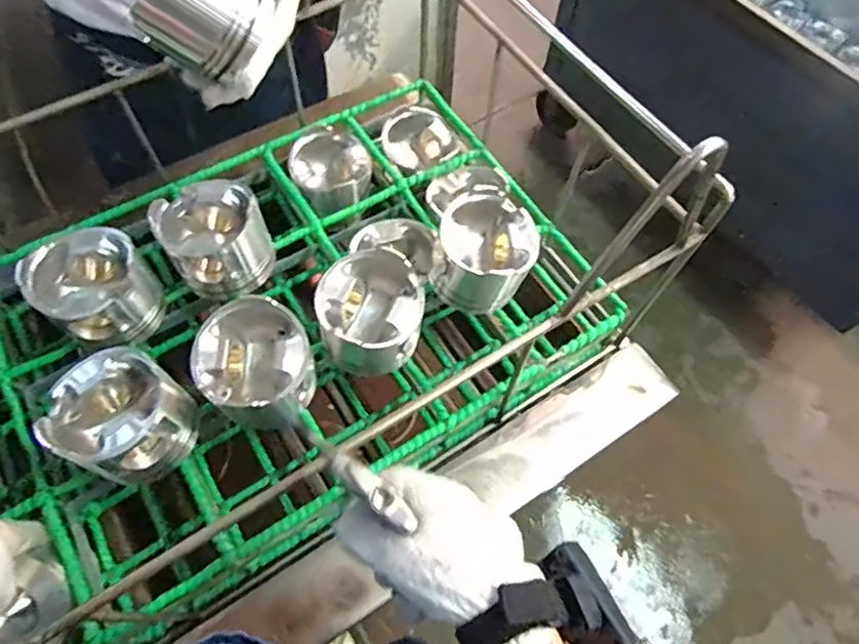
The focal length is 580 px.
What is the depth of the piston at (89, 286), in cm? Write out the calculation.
Opposite edges: (16, 284), (161, 285)
Actual span ≈ 15.7 cm
Apparent span = √((161 - 16)² + (285 - 284)²) = 145 px
Depth = focal length × actual span / apparent span = 580 × 15.7 / 145 = 62.8 cm
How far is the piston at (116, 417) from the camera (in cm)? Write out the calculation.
Opposite edges: (66, 371), (171, 471)
Actual span ≈ 14.1 cm
Apparent span = √((171 - 66)² + (471 - 371)²) = 145 px
Depth = focal length × actual span / apparent span = 580 × 14.1 / 145 = 56.4 cm
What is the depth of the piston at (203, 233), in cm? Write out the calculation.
Opposite edges: (190, 184), (239, 295)
Actual span ≈ 13.9 cm
Apparent span = √((239 - 190)² + (295 - 184)²) = 121 px
Depth = focal length × actual span / apparent span = 580 × 13.9 / 121 = 66.6 cm
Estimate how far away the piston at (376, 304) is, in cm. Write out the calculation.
Opposite edges: (374, 247), (374, 377)
Actual span ≈ 14.2 cm
Apparent span = 377 - 247 = 130 px
Depth = focal length × actual span / apparent span = 580 × 14.2 / 130 = 63.4 cm
